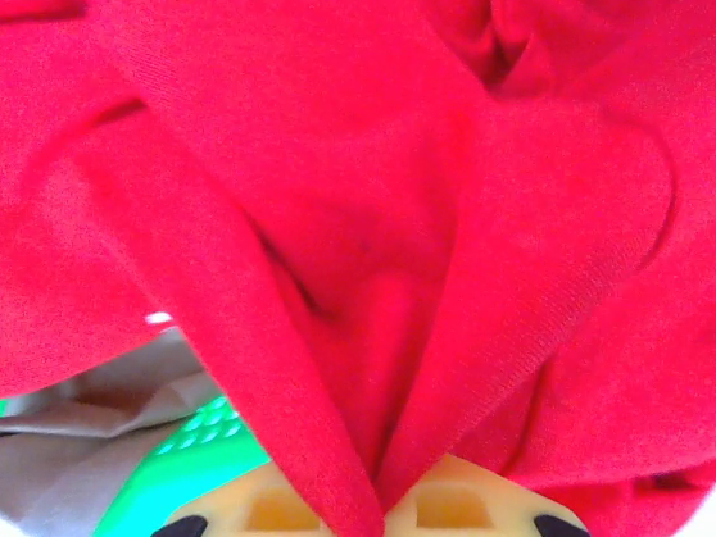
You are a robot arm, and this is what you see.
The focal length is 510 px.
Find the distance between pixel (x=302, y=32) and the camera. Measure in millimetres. ~101mm
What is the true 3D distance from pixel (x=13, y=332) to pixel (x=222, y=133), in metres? ~0.071m
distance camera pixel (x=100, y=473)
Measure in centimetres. ~13.5cm
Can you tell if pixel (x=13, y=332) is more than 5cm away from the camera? yes
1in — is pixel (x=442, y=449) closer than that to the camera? no
